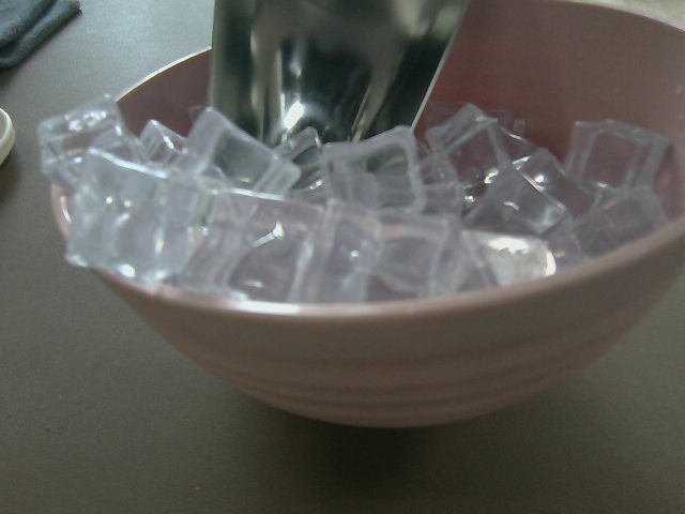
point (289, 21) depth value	19.7 cm.
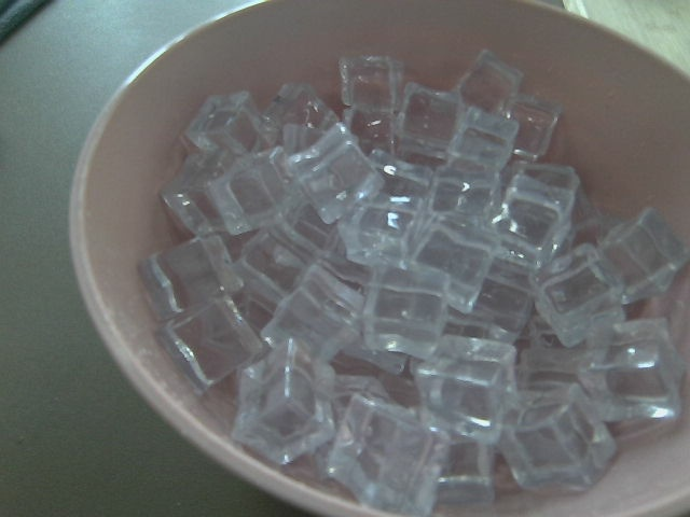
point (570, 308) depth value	16.5 cm.
